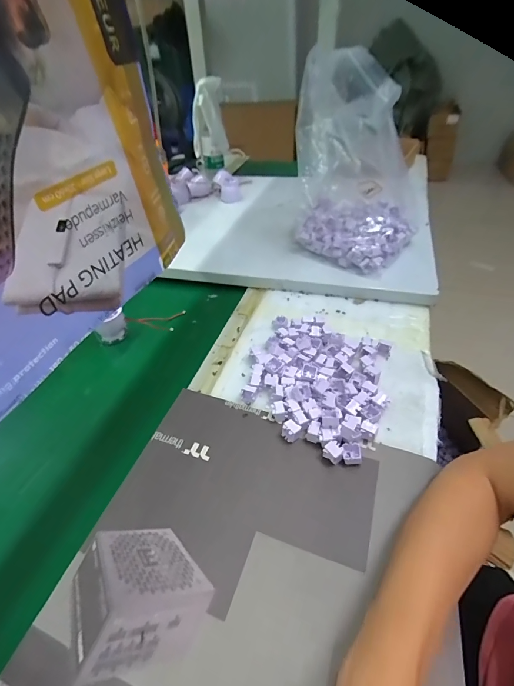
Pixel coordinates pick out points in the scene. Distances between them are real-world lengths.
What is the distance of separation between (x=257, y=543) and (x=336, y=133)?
27.69 inches

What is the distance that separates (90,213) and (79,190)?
16 mm

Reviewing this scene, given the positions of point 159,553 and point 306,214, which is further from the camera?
point 306,214

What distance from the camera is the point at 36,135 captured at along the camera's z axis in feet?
0.654

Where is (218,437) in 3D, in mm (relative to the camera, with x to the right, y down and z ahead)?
(-50, 122, 441)

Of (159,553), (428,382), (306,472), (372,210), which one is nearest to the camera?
(159,553)

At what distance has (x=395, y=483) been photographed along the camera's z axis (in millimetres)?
381

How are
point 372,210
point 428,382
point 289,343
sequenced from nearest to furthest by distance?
point 428,382
point 289,343
point 372,210

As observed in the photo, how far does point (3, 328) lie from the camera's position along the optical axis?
20.0 cm

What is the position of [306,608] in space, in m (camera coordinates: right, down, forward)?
(0.044, 0.239, 0.309)

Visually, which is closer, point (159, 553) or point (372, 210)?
point (159, 553)

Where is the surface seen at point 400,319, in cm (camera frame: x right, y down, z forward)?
(25.0, -4.0, 59.6)

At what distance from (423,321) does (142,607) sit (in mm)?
553

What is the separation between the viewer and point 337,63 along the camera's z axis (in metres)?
0.548

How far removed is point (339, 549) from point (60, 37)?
45.5 cm

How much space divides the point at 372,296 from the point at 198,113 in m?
0.773

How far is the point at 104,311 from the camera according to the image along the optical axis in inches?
10.69

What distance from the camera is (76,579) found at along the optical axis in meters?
0.338

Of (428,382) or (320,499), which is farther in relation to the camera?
(428,382)

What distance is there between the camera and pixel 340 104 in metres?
0.618

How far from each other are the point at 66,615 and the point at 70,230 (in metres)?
0.344

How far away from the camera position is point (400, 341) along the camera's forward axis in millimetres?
559

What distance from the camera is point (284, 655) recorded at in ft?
0.947
